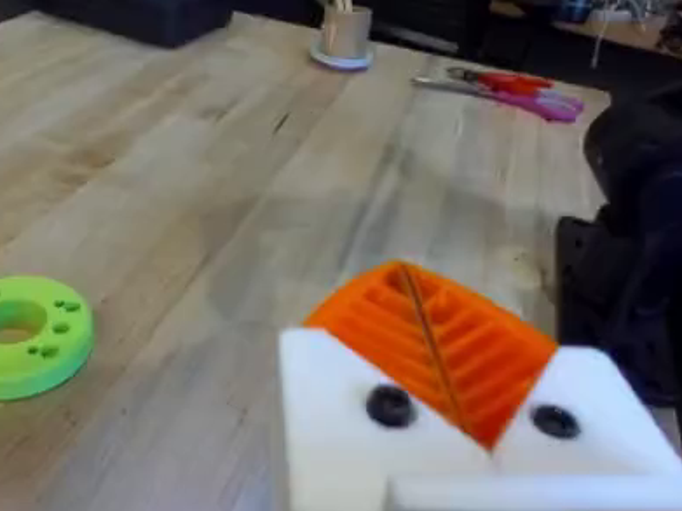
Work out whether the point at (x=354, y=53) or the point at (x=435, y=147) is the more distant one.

point at (x=354, y=53)

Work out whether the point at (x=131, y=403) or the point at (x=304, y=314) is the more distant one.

point at (x=304, y=314)

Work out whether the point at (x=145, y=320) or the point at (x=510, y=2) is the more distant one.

point at (x=510, y=2)

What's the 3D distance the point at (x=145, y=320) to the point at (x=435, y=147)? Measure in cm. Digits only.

39.4

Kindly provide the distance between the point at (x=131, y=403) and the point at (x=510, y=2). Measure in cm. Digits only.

191.2

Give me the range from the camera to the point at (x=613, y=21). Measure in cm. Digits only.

201.8

